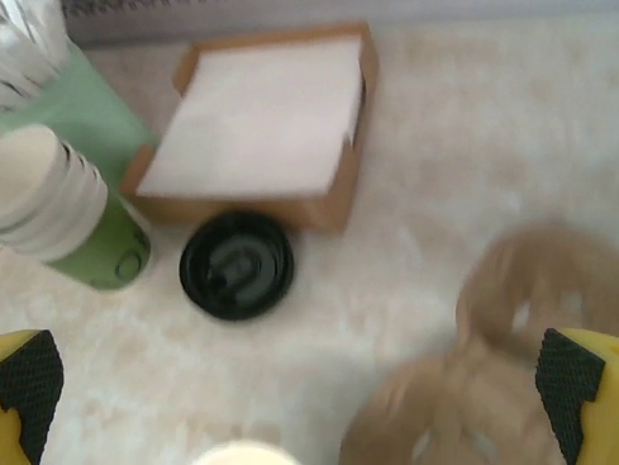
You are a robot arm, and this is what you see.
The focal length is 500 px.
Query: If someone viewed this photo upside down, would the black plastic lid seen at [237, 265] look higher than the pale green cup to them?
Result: yes
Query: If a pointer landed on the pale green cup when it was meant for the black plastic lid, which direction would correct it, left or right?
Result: right
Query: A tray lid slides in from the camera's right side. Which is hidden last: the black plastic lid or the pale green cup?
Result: the pale green cup
